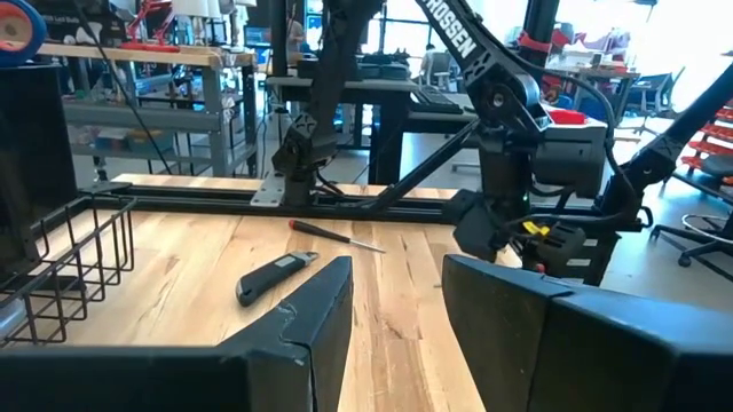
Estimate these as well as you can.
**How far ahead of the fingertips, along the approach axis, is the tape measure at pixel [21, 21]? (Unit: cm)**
It's 25.1 cm.

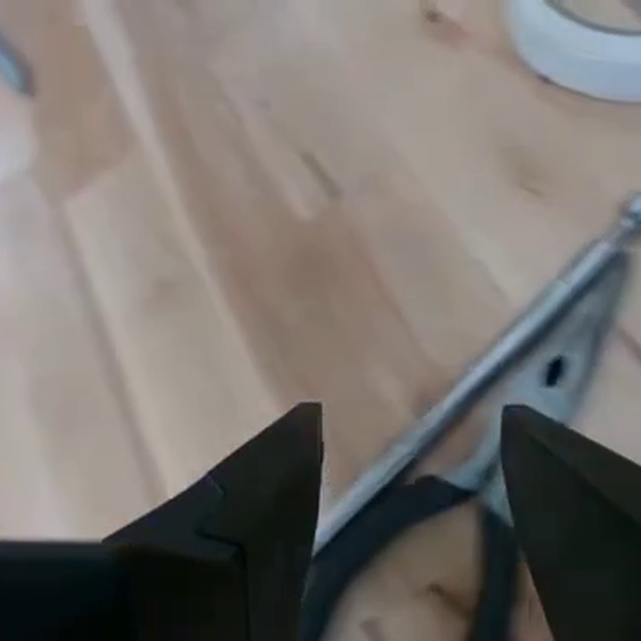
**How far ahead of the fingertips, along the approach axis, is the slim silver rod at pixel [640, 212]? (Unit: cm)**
It's 7.7 cm.

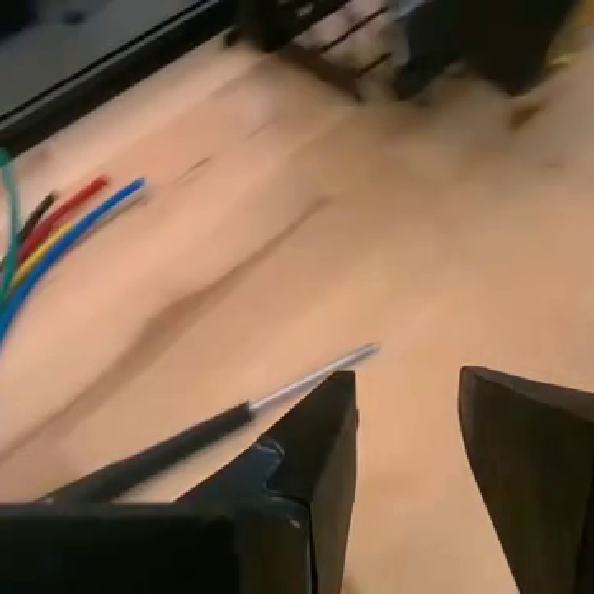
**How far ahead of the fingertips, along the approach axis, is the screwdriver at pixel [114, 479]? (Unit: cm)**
It's 8.3 cm.

